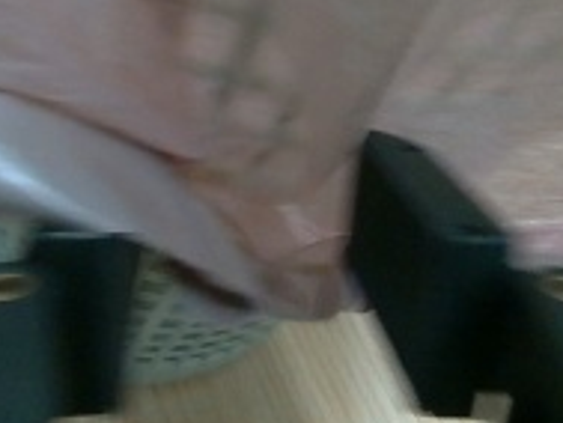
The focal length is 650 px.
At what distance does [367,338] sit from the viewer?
0.972 ft

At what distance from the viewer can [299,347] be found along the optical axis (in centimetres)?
28.1

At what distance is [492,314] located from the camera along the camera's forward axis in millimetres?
82

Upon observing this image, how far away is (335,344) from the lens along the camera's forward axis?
0.947 feet

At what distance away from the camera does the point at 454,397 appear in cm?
8.6
